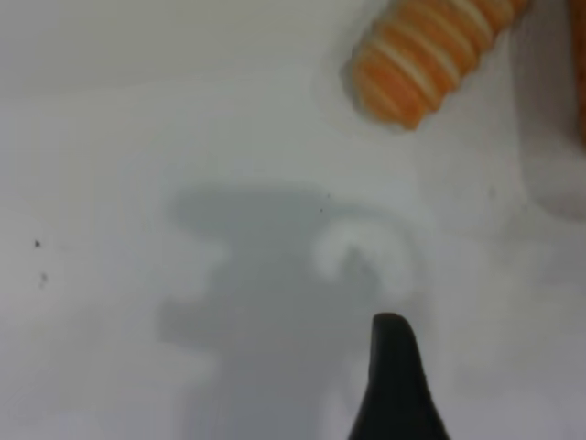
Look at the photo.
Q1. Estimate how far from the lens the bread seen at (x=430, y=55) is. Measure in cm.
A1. In this image, the depth of the bread seen at (x=430, y=55) is roughly 30.8 cm.

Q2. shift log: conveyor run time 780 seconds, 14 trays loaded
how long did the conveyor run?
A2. 780 seconds

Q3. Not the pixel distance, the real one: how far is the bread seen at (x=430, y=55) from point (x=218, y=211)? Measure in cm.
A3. Straight-line distance, the bread seen at (x=430, y=55) to point (x=218, y=211): 15.0 cm.

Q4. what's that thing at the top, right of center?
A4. it looks like a ridged, golden-orange bread roll or pastry with paler stripes.

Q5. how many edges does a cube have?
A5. twelve

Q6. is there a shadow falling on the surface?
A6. yes, there's a large grey shadow on it.

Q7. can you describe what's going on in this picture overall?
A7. it's a slightly blurry close view of a pale, mostly empty surface with a big soft shadow across the middle. an orange-brown striped thing that looks like a bread roll or pastry sits near the top, and part of another orange-brown thing shows at the right edge. a dark gripper finger pokes in from the bottom.

